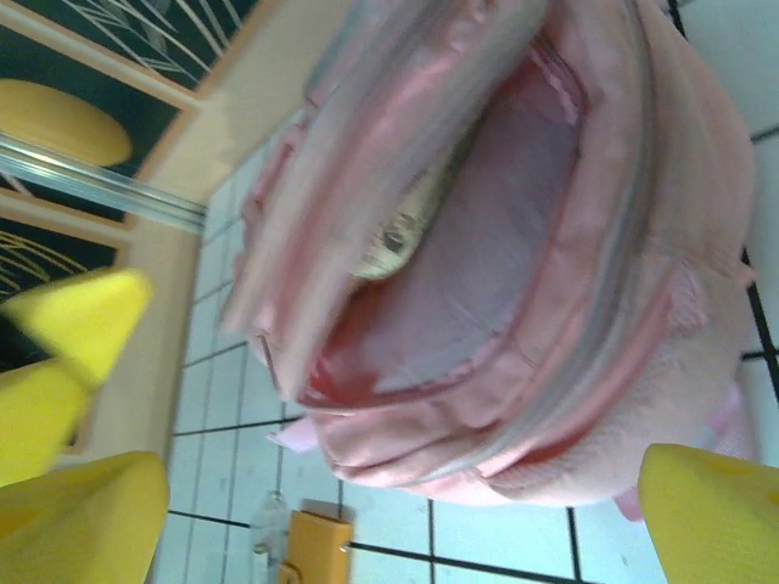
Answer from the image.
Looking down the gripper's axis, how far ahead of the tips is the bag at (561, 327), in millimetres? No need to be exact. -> ~112 millimetres
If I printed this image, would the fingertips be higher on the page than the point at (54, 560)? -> Yes
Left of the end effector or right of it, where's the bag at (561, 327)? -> Right
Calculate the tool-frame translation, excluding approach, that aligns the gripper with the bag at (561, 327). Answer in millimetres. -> Right: 72 millimetres; down: 32 millimetres
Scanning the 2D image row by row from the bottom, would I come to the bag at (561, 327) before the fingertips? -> No
